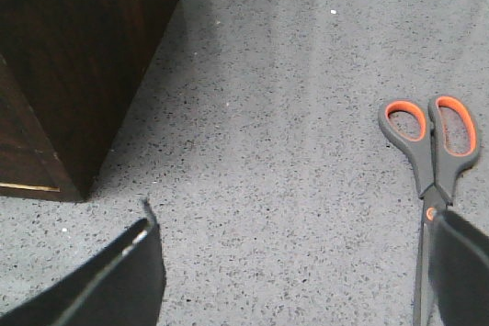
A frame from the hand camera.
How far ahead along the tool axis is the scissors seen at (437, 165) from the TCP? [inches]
Around 7.8 inches forward.
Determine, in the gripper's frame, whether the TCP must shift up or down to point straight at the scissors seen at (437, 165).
Move the gripper down.
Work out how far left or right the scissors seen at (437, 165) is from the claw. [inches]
For the scissors seen at (437, 165): 4.1 inches right.
